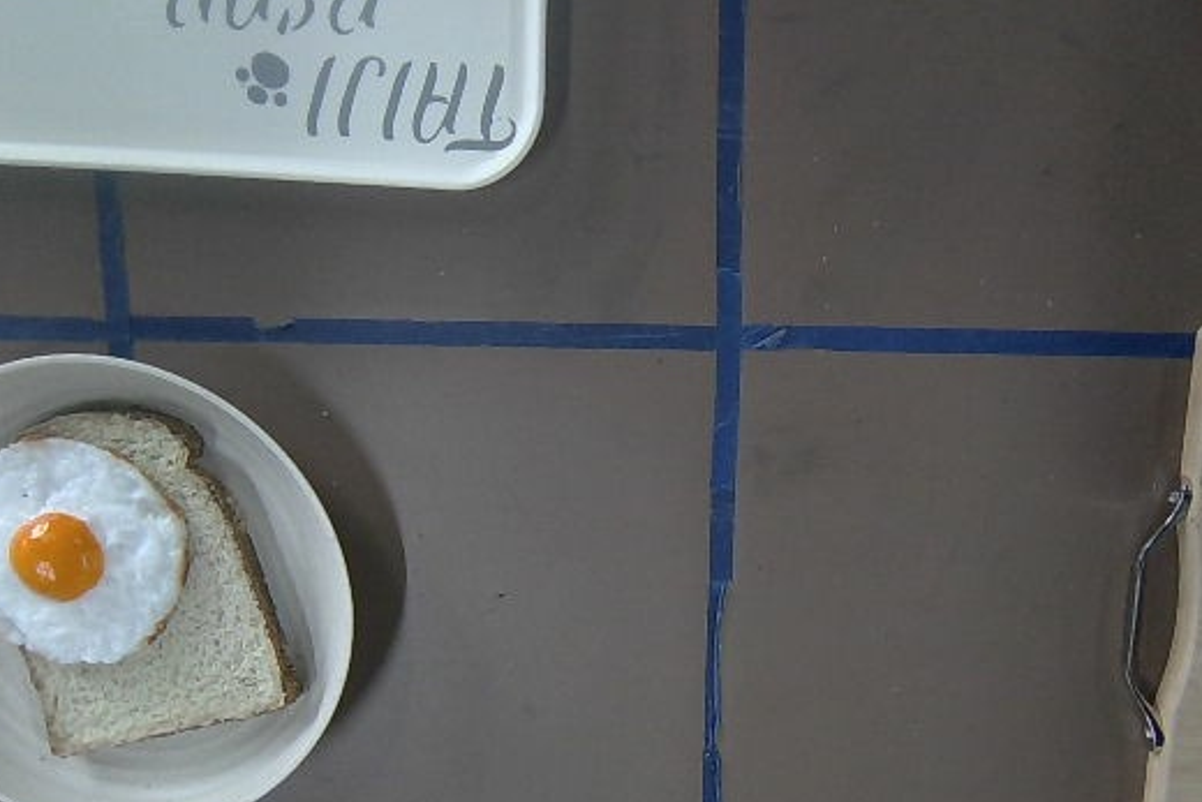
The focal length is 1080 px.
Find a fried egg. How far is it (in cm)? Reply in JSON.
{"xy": [72, 539], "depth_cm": 41.8}
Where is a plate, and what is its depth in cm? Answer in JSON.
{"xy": [176, 782], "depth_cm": 45.6}
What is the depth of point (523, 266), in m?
0.427
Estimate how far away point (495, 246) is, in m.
0.425
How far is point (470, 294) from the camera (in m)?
0.429
